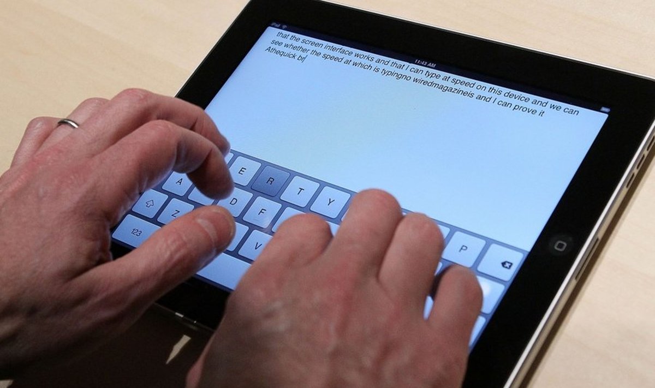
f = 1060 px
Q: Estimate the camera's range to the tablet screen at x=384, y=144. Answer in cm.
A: 50.7 cm
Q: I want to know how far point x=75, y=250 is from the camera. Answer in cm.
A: 43.4 cm
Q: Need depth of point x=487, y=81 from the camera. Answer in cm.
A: 50.8 cm
